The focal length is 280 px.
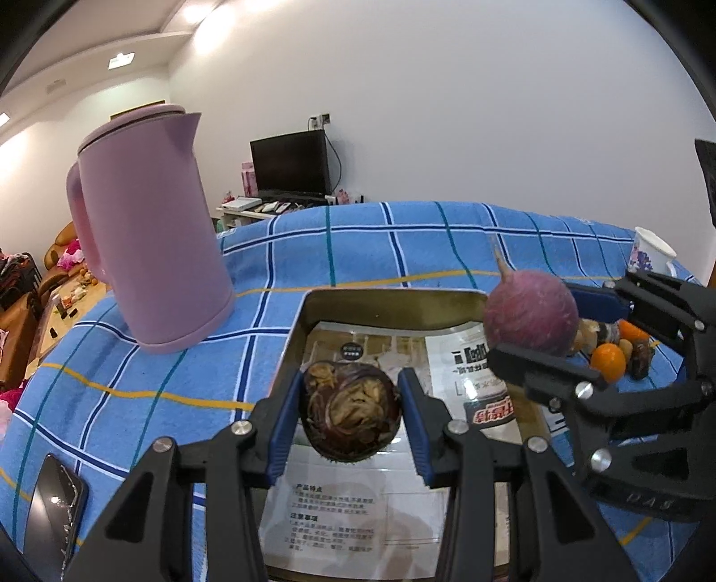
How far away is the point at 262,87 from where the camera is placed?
62.20 inches

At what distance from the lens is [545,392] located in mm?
78

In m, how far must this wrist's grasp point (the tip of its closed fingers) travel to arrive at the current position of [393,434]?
0.04

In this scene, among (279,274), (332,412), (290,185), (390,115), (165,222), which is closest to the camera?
(332,412)

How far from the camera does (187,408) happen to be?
0.17 m

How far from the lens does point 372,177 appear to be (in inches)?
59.93

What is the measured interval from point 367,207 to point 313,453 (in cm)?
30.6

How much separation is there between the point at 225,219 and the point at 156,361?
2284mm

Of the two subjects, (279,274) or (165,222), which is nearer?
(165,222)

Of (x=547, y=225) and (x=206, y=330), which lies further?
(x=547, y=225)

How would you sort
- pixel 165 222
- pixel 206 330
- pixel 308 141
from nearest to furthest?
1. pixel 165 222
2. pixel 206 330
3. pixel 308 141

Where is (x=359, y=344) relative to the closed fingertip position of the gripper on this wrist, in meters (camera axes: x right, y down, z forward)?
(0.007, -0.003, 0.093)

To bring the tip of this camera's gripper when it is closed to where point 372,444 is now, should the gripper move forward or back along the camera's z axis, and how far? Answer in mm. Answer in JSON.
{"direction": "back", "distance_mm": 39}

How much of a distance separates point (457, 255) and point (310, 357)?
217 mm

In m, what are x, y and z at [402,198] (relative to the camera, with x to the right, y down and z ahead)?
(0.298, -0.629, 1.482)

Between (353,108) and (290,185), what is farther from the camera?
(290,185)

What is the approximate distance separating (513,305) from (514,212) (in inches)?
13.32

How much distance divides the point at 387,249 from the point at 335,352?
15.1 centimetres

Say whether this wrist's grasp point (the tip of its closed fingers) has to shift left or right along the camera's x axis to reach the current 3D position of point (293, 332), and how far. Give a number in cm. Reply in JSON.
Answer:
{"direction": "left", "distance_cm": 3.8}

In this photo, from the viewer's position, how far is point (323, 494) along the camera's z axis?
127mm

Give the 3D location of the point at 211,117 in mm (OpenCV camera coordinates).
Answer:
(-1467, -1993, 2105)

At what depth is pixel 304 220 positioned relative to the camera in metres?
0.34

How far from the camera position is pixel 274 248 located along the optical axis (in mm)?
330

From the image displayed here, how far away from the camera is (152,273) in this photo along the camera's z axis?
193mm

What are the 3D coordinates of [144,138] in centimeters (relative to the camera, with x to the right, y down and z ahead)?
(-16.2, -13.2, 13.7)

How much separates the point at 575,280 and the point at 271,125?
222.2 cm

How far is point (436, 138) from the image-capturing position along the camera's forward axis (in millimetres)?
1174
